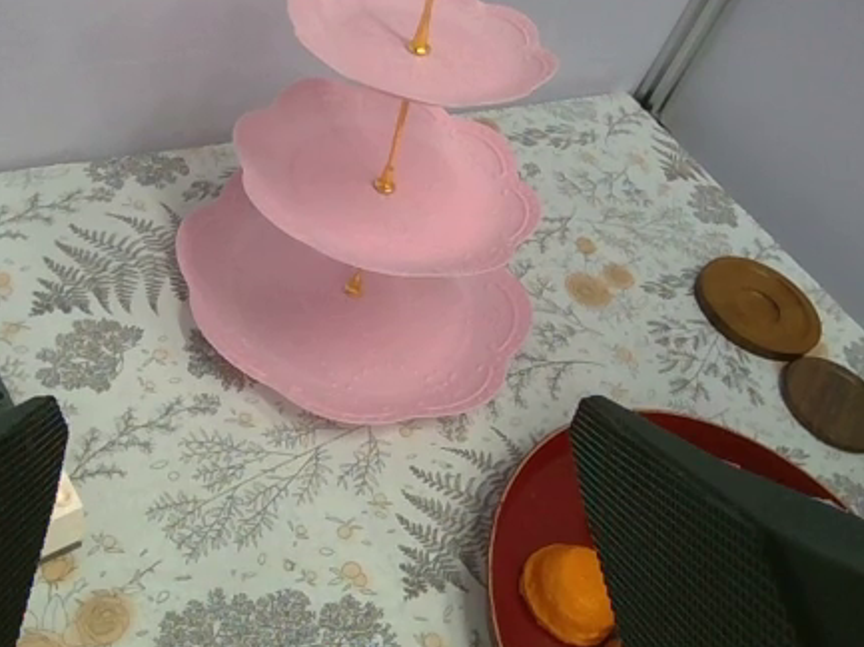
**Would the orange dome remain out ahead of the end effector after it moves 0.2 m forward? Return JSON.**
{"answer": false}

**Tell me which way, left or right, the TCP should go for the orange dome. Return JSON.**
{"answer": "right"}

